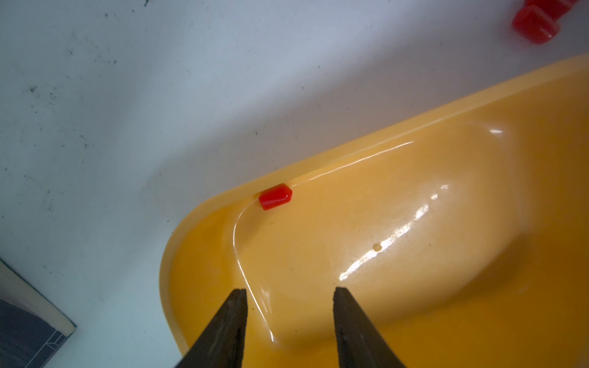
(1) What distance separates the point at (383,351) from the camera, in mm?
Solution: Maybe 60 mm.
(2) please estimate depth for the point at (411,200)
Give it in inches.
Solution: Close to 5.7 in.
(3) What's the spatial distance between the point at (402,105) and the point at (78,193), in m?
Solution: I'd say 0.253 m.
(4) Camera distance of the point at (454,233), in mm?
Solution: Around 147 mm.
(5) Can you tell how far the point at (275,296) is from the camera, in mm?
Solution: About 167 mm from the camera.
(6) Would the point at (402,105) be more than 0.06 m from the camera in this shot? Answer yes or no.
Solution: yes
